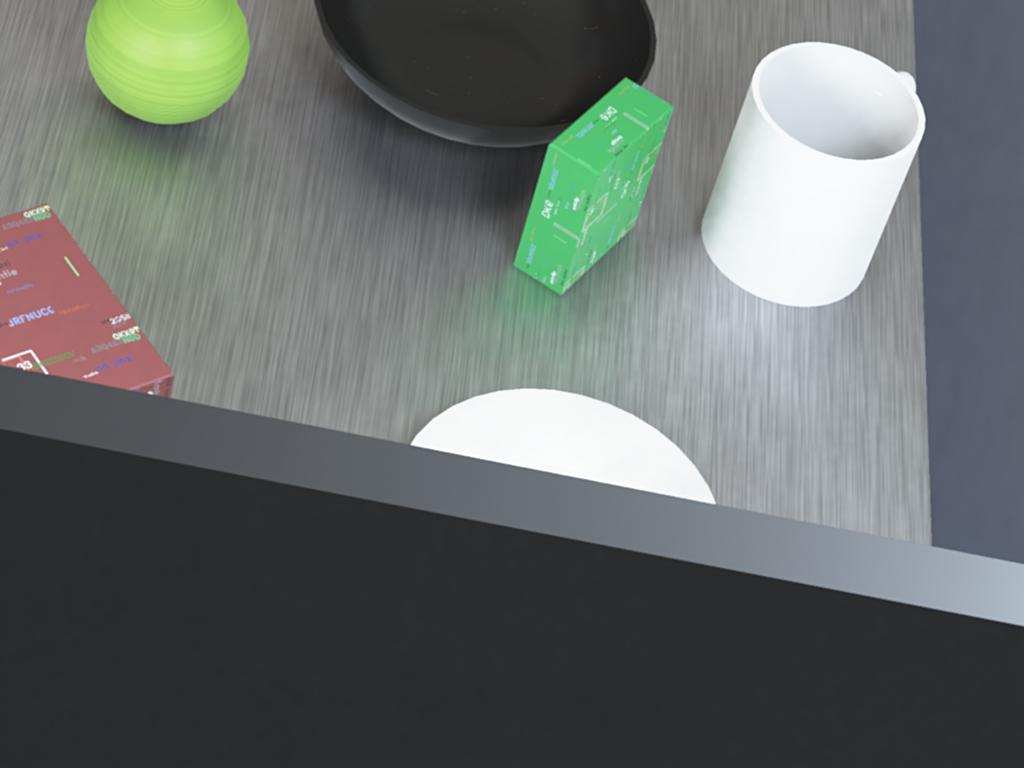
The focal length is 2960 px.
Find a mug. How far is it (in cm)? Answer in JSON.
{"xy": [801, 195], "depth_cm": 142.8}
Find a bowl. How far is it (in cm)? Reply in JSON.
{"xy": [490, 61], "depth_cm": 155.3}
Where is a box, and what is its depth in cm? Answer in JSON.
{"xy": [592, 185], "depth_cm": 139.7}
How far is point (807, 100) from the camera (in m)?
1.492
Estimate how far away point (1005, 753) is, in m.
0.758
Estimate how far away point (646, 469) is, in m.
1.367
